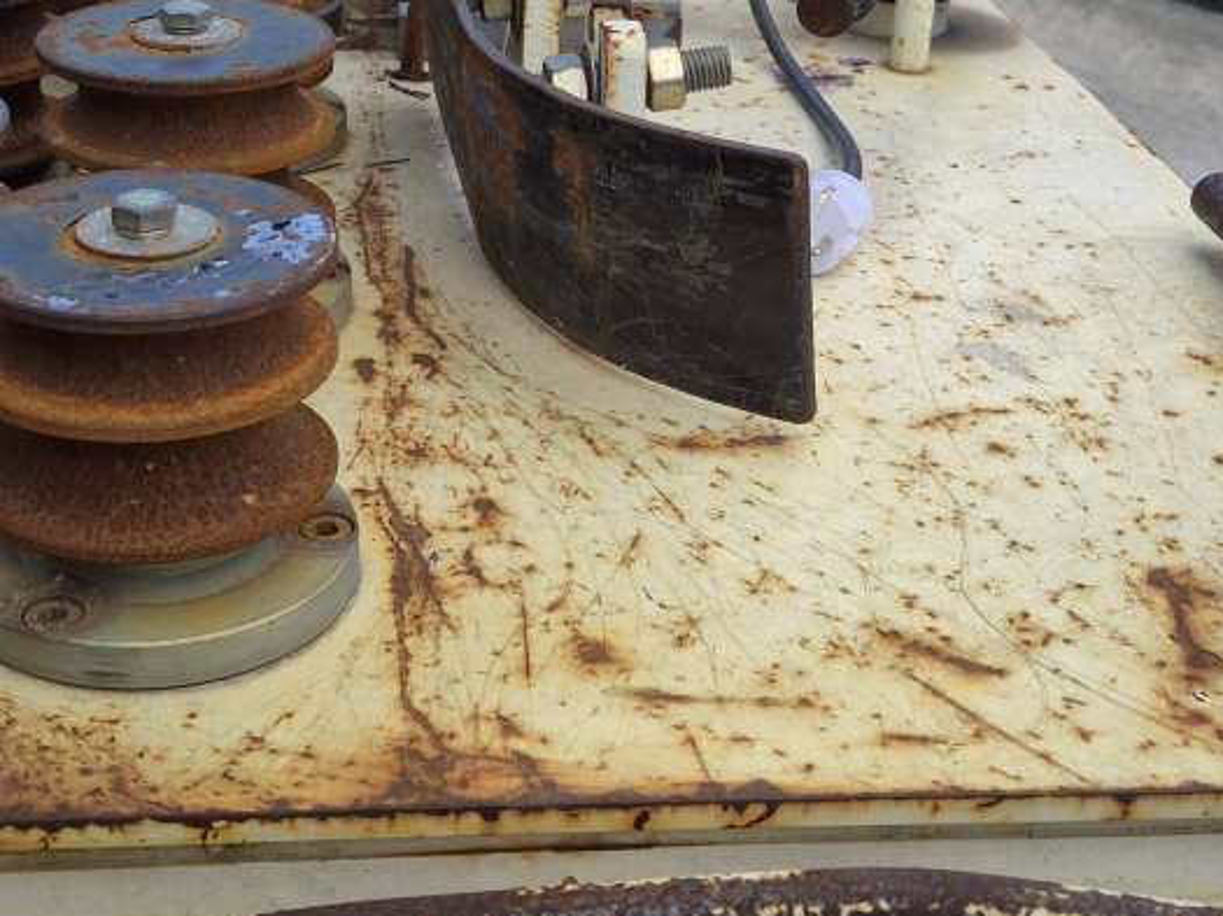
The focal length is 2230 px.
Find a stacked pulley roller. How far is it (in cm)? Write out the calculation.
Pixel: (150, 430)
Edge pixels: (145, 684), (150, 168)
Span in the image = √((150 − 145)² + (684 − 168)²) = 516 px
True span ≈ 14.6 cm
Depth = focal length × true span / span in the image = 2230 × 14.6 / 516 = 63.1 cm
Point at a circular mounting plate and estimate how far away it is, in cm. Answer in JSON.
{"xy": [154, 607], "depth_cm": 63.7}
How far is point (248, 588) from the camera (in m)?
0.651
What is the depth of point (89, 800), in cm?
58.5
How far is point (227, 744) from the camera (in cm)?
61.1
